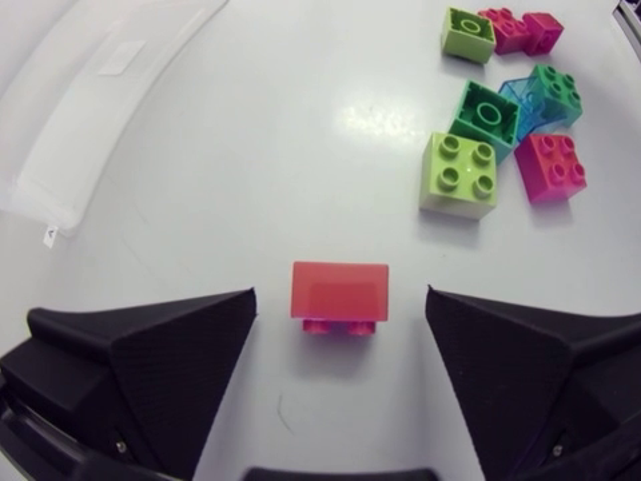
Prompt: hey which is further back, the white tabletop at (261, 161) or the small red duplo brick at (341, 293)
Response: white tabletop

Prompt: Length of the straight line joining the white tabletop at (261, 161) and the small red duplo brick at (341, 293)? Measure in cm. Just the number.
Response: 8.2

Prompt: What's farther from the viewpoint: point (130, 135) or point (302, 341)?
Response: point (130, 135)

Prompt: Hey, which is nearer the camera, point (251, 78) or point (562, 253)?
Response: point (562, 253)

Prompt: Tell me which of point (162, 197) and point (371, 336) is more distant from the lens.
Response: point (162, 197)

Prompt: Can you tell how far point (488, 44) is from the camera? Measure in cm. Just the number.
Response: 13.4

